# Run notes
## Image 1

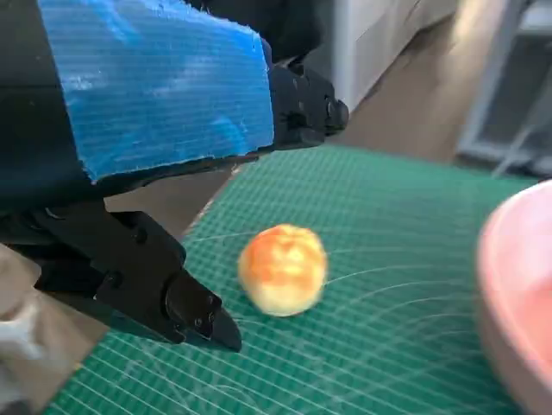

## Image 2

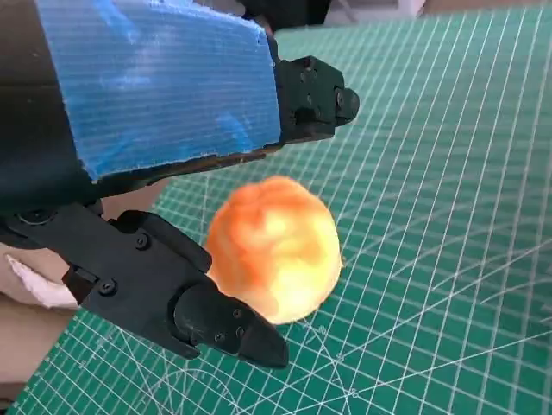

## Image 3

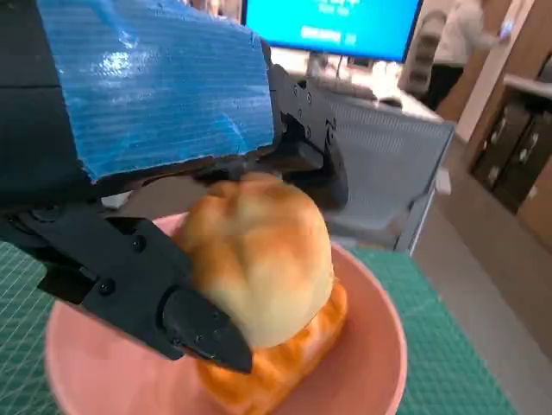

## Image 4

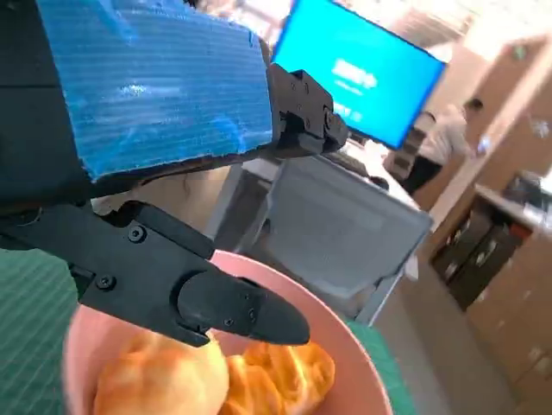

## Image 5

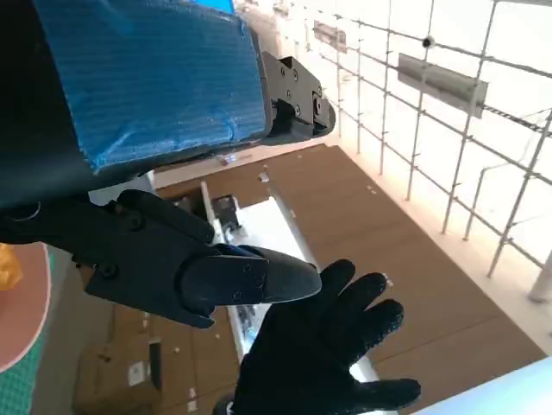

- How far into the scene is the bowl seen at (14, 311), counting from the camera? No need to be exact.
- Roughly 31 cm.
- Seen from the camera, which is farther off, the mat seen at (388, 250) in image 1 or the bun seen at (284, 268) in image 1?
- Probably the mat.
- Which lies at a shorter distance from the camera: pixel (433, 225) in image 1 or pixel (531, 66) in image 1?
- Going with pixel (433, 225) in image 1.
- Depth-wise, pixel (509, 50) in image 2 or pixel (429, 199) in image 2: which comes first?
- Pixel (429, 199) in image 2.
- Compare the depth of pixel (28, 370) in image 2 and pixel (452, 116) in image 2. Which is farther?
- Pixel (28, 370) in image 2 is deeper.
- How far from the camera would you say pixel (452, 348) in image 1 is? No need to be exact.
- Looks like 25 cm.
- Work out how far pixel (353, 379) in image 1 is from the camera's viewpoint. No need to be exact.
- Depth: 24 cm.
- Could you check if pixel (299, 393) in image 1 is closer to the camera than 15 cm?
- nope
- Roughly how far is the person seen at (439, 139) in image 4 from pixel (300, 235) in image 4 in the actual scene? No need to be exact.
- Roughly 303 cm.
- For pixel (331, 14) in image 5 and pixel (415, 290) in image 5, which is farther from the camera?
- Pixel (331, 14) in image 5.
